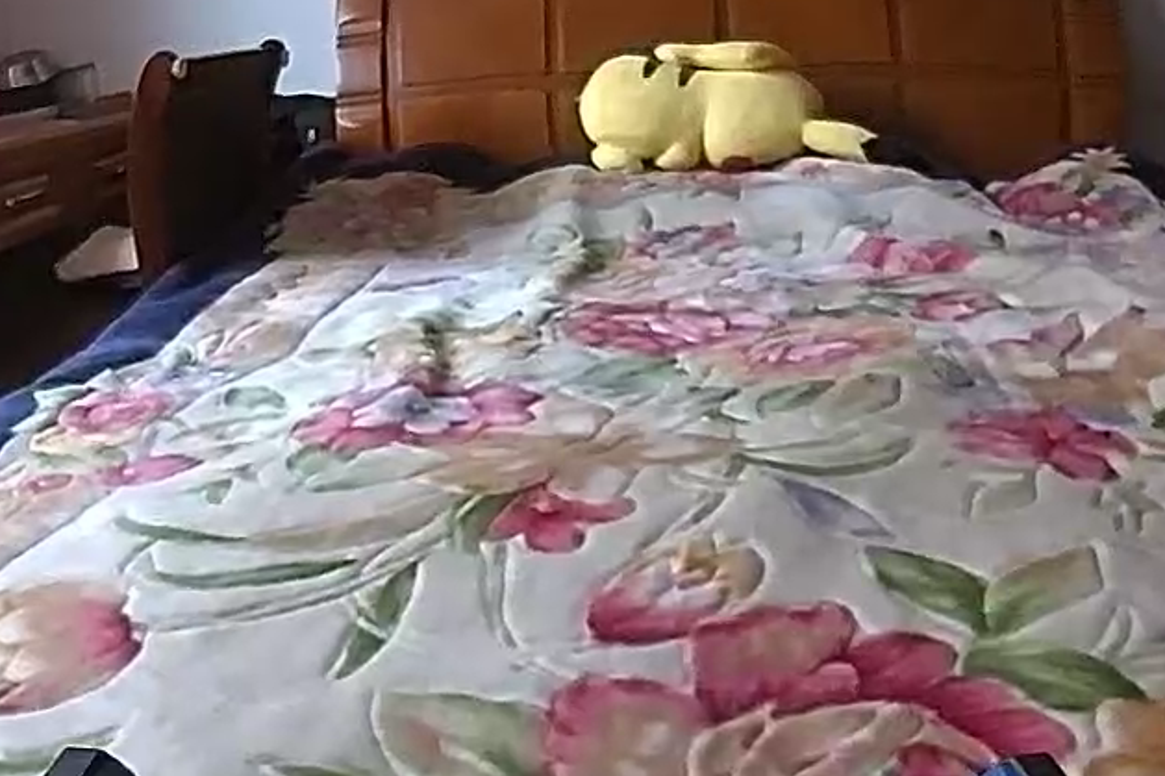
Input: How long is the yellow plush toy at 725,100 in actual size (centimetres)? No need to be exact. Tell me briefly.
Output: Somewhere around 37 cm.
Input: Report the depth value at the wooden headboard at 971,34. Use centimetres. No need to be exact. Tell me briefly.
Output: The wooden headboard at 971,34 sits about 179 cm away.
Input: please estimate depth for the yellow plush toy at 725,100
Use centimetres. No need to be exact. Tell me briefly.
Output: Maybe 167 cm.
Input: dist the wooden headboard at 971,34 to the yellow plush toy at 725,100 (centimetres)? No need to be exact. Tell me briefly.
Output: Approximately 50 cm.
